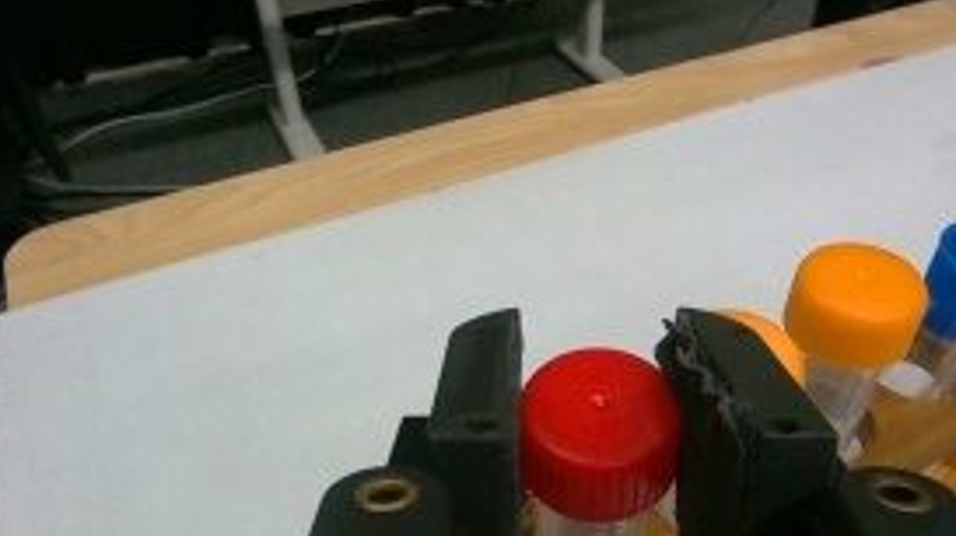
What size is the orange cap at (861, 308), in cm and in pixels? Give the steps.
Real span ≈ 2.0 cm
Opposite edges: (792, 282), (914, 328)
Span in pixels = √((914 - 792)² + (328 - 282)²) = 130 px
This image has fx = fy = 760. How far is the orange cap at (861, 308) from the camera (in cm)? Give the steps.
Distance from the camera = focal length · real span / span in pixels = 760 · 2.0 / 130 = 11.7 cm
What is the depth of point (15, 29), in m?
1.73
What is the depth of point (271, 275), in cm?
32.9
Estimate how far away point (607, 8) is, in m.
2.22
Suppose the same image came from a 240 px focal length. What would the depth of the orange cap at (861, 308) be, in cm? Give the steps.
Distance from the camera = focal length · real span / span in pixels = 240 · 2.0 / 130 = 3.7 cm
